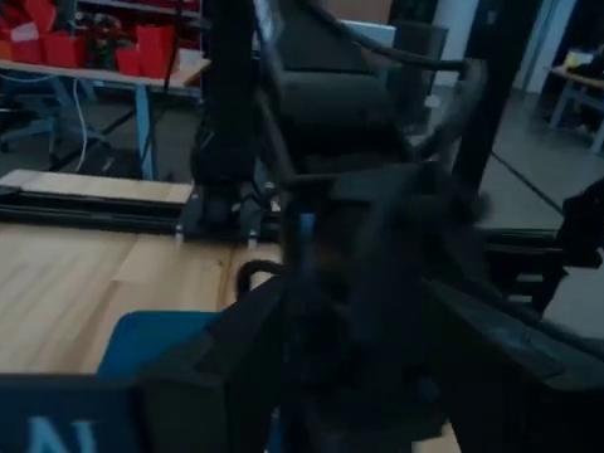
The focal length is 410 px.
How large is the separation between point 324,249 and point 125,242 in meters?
0.512

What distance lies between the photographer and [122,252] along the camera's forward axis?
0.582 meters

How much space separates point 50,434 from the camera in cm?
3.6

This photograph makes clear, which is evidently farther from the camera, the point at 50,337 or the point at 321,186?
the point at 50,337

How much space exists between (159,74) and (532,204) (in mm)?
2695

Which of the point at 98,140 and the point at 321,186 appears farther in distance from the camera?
the point at 98,140

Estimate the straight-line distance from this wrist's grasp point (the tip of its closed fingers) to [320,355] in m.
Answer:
0.058

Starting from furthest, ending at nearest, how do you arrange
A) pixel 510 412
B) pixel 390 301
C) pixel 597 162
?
pixel 597 162
pixel 390 301
pixel 510 412

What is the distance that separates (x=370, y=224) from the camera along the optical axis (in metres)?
0.151

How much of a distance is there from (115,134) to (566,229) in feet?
10.567

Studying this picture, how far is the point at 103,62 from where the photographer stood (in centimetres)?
194.3

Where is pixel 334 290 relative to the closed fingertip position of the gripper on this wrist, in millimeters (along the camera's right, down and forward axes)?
(-4, 4, 46)

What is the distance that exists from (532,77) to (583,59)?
0.661 m

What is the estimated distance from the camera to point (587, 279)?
2.235 meters

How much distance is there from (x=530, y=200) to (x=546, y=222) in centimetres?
36.3

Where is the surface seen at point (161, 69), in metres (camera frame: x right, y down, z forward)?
(-0.642, -0.720, 1.908)

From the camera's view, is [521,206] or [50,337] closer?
[50,337]

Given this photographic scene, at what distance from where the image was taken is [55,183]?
0.735 m

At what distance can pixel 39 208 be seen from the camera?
642 mm

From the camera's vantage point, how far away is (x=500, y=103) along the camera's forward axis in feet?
1.772

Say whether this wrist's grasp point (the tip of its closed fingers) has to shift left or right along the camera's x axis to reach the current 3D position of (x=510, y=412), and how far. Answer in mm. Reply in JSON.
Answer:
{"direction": "right", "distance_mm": 18}

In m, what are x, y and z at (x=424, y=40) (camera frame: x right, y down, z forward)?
(0.830, -1.251, 2.702)

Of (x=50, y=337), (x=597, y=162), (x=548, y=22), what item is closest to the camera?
(x=50, y=337)

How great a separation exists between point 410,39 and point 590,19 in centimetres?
400.0

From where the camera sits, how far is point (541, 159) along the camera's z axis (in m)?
3.994

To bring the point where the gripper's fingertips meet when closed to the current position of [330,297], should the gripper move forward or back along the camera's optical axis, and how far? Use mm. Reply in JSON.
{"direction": "forward", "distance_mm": 47}

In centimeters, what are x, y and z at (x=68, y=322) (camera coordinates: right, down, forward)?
(-25.6, 10.6, 45.8)
